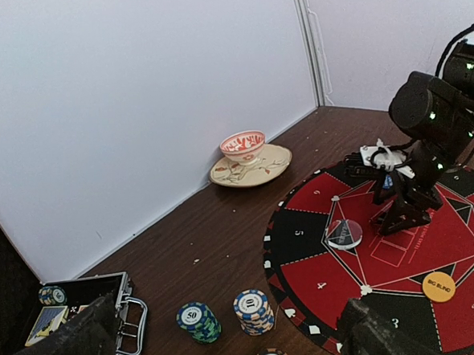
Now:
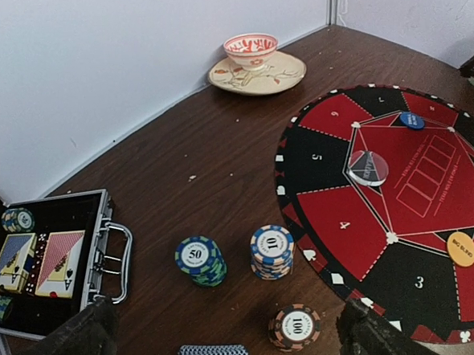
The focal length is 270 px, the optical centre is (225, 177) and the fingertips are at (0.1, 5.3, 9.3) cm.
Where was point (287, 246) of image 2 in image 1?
[261, 305]
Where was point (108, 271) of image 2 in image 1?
[127, 334]
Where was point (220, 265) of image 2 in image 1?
[213, 324]
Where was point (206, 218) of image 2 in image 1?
[206, 291]
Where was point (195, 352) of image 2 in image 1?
out of view
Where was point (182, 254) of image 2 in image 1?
[182, 315]
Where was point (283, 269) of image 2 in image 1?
[264, 324]
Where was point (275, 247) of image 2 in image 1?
[252, 306]
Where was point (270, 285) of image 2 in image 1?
[256, 339]
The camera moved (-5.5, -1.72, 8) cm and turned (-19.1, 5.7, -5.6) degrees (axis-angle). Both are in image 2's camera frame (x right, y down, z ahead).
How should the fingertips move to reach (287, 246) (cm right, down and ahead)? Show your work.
Same point in image 1: (261, 305)
Lens distortion: large, but it has little effect on this depth
Without the rotation = (261, 305) rotated by (19.1, -5.7, 5.6) degrees = (224, 208)
Disparity in x = 224 − 287 = -63 px
Pixels from centre = 224 − 225 = -1 px
Depth = (focal length × move right − pixels from centre × move ahead) ÷ disparity = (270 × (-5.5) − (-1) × 8) ÷ (-63) = (-1485 − (-8)) ÷ (-63) = -1477 ÷ (-63) = 23.4 cm
Right of the camera ≈ 5.6 cm
Down from the camera ≈ 6.2 cm
From the fingertips = (right, down, depth) − fingertips = (5.6, 6.2, 23.4) − (0.1, 5.3, 9.3) = (5.5, 0.9, 14.1) cm
If I closed now, would that point be between the fingertips? no
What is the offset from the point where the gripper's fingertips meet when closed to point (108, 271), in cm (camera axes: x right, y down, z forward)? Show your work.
Same point in image 1: (127, 334)
Lens distortion: too large to triangulate
Depth ≈ 28.7 cm
Right of the camera ≈ -13.9 cm
Down from the camera ≈ 11.1 cm
From the fingertips = (right, down, depth) − fingertips = (-13.9, 11.1, 28.7) − (0.1, 5.3, 9.3) = (-14.0, 5.8, 19.4) cm
If I closed now, would that point be between the fingertips? no
